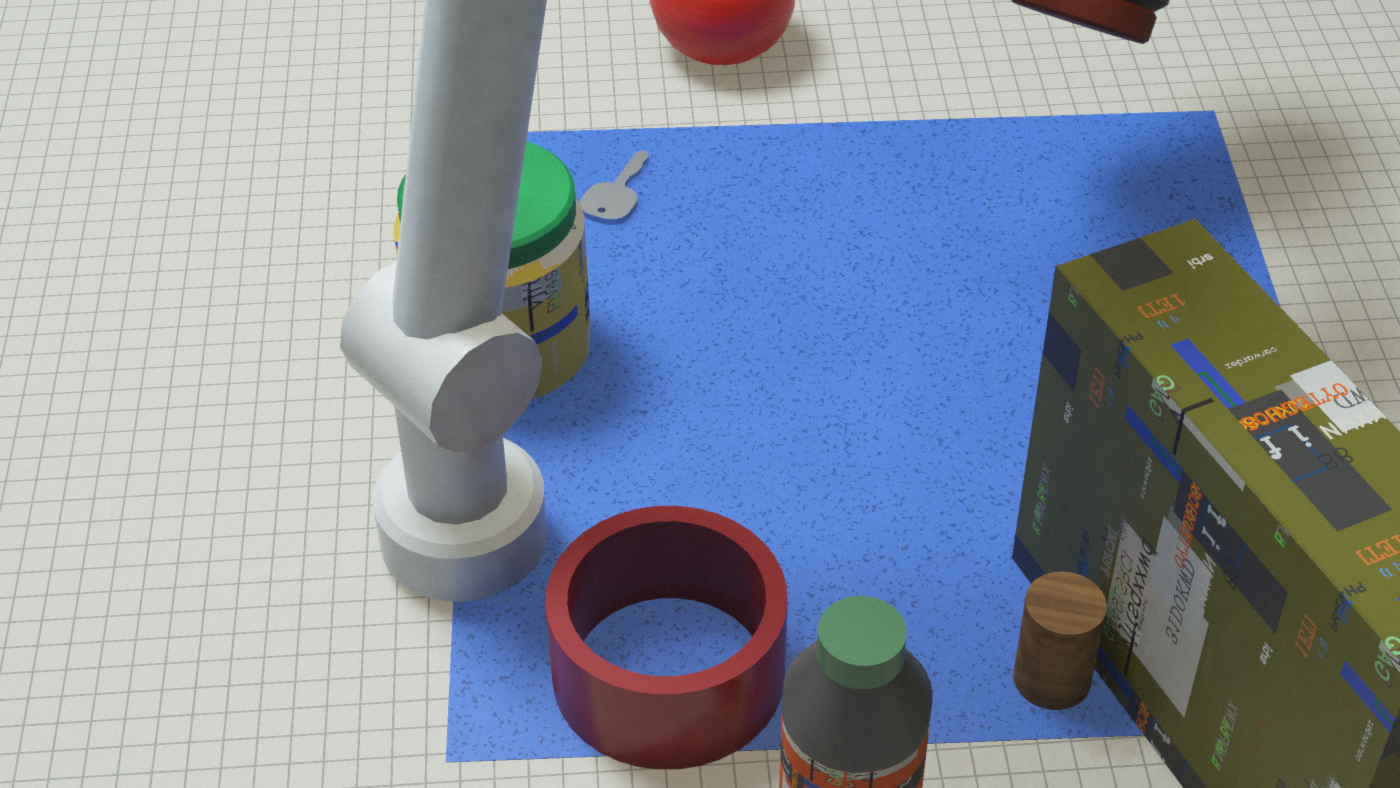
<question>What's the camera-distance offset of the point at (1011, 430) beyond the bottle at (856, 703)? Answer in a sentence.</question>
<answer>The point at (1011, 430) is more remote from the camera than the bottle at (856, 703) by 22 cm.</answer>
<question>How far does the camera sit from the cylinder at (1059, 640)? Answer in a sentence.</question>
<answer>The camera sees the cylinder at (1059, 640) at a depth of 82 cm.</answer>
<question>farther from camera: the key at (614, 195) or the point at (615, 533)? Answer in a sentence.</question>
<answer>Given the key at (614, 195) and the point at (615, 533), the farther one from the lens is the key at (614, 195).</answer>
